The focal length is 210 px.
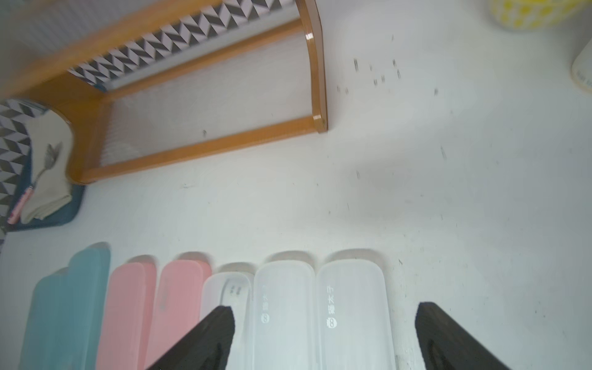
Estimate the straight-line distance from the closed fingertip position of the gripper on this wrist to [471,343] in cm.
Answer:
5.5

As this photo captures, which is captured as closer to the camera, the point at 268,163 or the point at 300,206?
the point at 300,206

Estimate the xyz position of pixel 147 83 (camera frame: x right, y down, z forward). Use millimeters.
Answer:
(-322, -203, 413)

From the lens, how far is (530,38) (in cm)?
23.9

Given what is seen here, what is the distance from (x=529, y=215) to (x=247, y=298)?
316mm

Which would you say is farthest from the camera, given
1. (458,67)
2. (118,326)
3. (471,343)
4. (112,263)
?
(112,263)

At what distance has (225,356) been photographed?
87 mm

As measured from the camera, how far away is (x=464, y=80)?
0.820 feet

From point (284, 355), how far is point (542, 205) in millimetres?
304

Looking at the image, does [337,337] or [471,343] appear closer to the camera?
[471,343]

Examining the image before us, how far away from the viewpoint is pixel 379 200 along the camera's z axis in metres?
0.245

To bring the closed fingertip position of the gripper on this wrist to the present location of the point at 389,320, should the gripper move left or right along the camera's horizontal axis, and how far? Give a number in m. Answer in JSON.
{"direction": "right", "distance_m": 0.078}

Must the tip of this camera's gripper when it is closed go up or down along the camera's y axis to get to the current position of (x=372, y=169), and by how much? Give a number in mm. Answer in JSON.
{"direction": "up", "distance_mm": 77}

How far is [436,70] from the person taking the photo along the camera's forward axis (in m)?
0.263

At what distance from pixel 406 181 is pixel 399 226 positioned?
0.049 metres

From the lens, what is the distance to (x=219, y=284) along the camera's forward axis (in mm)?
275

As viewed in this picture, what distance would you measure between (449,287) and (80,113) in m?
0.667

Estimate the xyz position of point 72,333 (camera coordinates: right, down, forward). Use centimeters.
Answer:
(-36.7, 20.4, 32.2)

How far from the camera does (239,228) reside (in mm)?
288

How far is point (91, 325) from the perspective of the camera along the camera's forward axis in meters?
0.314

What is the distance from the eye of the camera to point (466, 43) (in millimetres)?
261

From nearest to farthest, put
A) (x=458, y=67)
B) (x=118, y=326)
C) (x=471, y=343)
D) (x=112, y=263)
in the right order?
1. (x=471, y=343)
2. (x=458, y=67)
3. (x=118, y=326)
4. (x=112, y=263)

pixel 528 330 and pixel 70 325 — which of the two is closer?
pixel 528 330

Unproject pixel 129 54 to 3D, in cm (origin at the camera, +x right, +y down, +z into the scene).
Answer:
(-38.8, -27.9, 44.9)

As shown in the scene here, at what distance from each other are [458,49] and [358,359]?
1.179 ft

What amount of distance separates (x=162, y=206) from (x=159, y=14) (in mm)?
257

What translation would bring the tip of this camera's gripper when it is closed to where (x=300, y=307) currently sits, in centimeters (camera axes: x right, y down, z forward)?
(-1.4, 7.4, 14.6)
